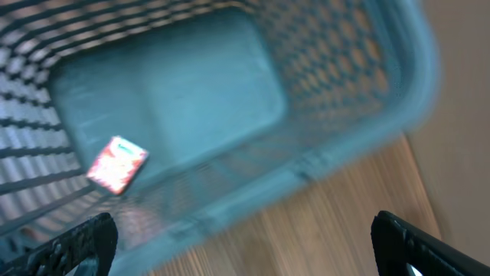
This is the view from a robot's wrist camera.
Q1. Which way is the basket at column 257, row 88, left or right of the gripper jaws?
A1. Confirmed: right.

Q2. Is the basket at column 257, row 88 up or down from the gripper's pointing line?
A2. It's down.

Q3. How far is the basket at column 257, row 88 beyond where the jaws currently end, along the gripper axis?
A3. Looks like 37.1 centimetres.

